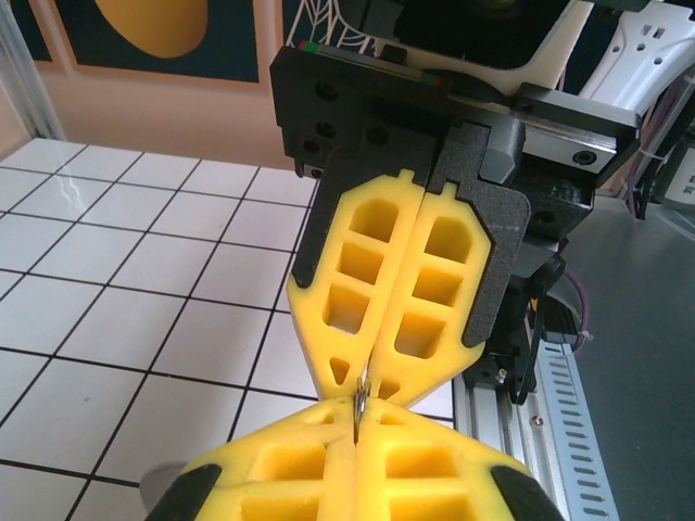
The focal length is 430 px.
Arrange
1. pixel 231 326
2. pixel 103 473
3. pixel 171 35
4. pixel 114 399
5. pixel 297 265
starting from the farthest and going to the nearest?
pixel 171 35 → pixel 231 326 → pixel 114 399 → pixel 103 473 → pixel 297 265

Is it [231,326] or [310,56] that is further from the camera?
[231,326]

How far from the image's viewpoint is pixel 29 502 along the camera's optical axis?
332 millimetres

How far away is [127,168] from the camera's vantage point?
678mm

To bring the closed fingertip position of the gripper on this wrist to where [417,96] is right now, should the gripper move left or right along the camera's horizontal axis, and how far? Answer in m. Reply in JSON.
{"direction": "right", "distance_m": 0.018}

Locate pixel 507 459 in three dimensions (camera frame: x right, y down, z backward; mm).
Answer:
(25, 31, -66)

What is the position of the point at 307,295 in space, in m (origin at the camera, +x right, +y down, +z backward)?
(-0.009, 0.008, -0.107)

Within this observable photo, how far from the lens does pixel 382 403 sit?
0.281ft

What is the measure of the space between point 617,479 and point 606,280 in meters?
0.264

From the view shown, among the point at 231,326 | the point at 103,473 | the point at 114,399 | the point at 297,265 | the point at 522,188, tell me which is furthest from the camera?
the point at 231,326

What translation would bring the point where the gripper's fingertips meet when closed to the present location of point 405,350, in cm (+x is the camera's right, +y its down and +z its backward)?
(1.5, -1.0, -2.4)

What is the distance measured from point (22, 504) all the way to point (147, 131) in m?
0.611

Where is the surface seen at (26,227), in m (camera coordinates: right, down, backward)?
(-0.422, -0.047, -0.563)

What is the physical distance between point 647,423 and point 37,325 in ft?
2.051

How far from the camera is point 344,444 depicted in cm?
7.1

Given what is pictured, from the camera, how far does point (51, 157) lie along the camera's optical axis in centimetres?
68.9

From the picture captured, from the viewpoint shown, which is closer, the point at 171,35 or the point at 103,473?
the point at 103,473

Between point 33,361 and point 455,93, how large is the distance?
0.476 meters

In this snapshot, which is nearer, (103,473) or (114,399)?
(103,473)

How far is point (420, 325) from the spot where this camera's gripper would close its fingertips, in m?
0.030

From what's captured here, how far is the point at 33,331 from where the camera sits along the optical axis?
44.5cm

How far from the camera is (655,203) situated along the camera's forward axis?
672 millimetres

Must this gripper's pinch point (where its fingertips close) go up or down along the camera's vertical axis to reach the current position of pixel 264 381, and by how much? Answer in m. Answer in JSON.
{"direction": "down", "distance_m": 0.082}

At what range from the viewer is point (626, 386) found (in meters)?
0.436

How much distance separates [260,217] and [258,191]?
2.57 inches

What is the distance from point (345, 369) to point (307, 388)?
32.8 cm

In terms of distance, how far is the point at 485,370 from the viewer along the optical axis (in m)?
0.432
